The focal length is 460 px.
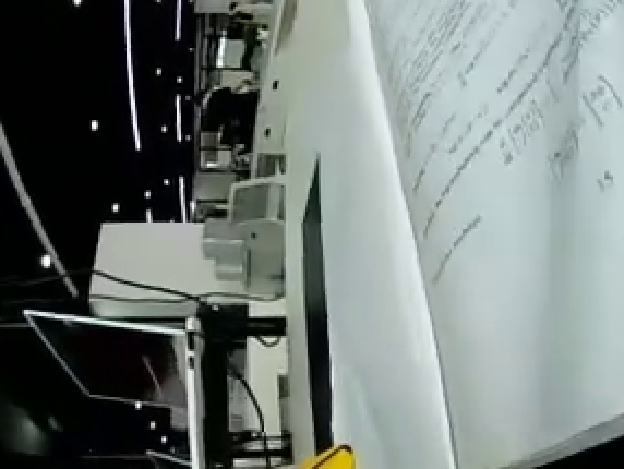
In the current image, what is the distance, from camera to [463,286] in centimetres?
11.5

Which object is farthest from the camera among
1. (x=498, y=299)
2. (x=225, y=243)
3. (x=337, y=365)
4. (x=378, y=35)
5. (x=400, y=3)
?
(x=225, y=243)

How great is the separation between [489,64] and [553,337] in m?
0.070

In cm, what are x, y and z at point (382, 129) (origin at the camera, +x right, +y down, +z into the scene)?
(3.0, -4.8, 20.4)

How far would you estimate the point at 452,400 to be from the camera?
0.116 metres

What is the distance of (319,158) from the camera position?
444mm

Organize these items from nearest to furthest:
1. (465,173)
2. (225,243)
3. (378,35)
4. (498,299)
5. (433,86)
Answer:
(498,299) < (465,173) < (433,86) < (378,35) < (225,243)

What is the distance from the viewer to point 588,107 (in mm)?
69

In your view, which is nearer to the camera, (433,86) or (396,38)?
(433,86)

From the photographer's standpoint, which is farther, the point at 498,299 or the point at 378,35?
the point at 378,35

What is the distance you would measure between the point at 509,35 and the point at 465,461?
0.109 metres

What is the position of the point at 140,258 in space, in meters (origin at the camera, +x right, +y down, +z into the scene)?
(-1.810, 0.182, 4.649)

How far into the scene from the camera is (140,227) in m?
4.907

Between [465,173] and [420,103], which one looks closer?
[465,173]

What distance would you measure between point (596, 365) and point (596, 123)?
0.042m

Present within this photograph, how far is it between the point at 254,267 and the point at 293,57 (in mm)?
3285

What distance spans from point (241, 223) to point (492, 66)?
3.571 metres

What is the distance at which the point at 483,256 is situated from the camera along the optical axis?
0.106 meters

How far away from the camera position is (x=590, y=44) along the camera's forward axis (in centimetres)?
6.8

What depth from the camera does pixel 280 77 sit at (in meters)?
2.609

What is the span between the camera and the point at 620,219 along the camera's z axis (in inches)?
2.37

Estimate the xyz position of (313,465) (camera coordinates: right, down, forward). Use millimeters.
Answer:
(-2, 130, 238)

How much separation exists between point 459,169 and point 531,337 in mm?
56
